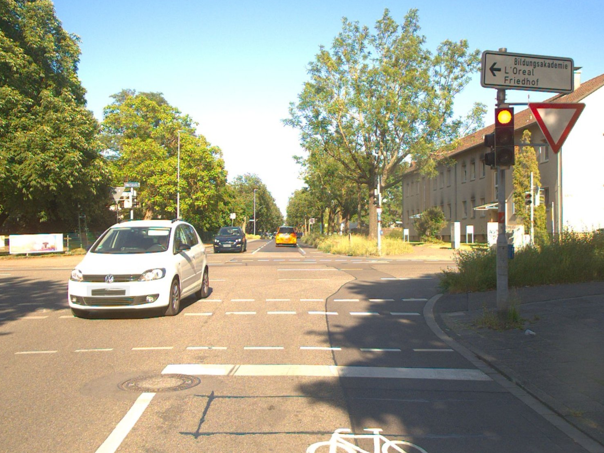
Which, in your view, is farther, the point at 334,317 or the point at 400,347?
the point at 334,317

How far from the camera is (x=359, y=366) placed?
278 inches

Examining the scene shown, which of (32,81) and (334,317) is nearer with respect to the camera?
(334,317)

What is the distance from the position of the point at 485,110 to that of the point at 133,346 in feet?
108

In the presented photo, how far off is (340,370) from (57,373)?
2.96 m

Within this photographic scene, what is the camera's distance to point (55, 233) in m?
38.3

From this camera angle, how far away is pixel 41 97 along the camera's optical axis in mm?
29862

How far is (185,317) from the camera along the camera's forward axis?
1094 cm

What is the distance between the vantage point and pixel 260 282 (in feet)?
57.5

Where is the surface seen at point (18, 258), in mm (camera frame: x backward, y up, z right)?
(-30825, -1408, -13218)

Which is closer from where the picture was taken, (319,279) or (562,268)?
(562,268)

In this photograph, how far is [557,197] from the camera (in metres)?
37.4

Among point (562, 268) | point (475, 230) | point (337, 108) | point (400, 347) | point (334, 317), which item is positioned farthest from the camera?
point (475, 230)

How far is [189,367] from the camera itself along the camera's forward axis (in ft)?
22.6

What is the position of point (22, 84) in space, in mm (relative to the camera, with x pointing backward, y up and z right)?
(-32074, 6565, -13593)

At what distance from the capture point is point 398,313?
1130 centimetres

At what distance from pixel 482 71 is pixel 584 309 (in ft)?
12.8

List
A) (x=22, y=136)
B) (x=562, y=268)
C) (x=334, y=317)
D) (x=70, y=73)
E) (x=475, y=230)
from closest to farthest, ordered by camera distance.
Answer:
(x=334, y=317)
(x=562, y=268)
(x=22, y=136)
(x=70, y=73)
(x=475, y=230)

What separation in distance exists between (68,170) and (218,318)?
69.7 ft

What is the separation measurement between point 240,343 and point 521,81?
545 cm

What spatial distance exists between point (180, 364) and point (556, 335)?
16.0 ft

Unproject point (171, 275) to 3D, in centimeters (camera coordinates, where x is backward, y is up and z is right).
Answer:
(-1111, -78, -220)

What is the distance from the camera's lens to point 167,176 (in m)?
50.9
